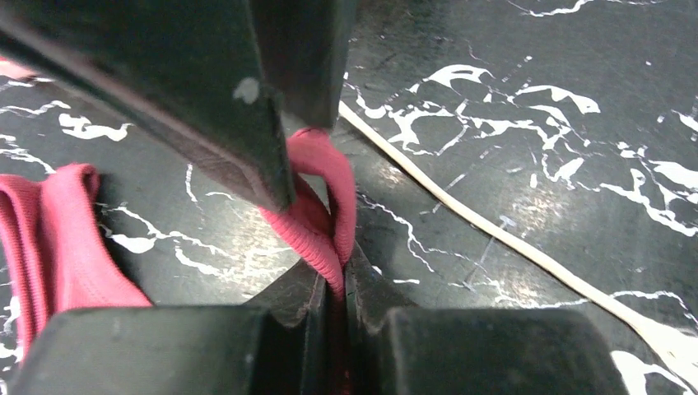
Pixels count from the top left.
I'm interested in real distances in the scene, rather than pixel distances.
pixel <664, 62> / pixel <547, 281> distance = 12 centimetres.
more remote of pixel <282, 207> and pixel <547, 281> = Pixel <547, 281>.
pixel <282, 207> distance from pixel <394, 190> = 10 centimetres.
range pixel <520, 44> to pixel <370, 43> = 8 centimetres.
lens-to-pixel <467, 135> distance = 17 centimetres.
pixel <370, 43> observed depth = 20 centimetres.
pixel <520, 44> camera depth = 18 centimetres.
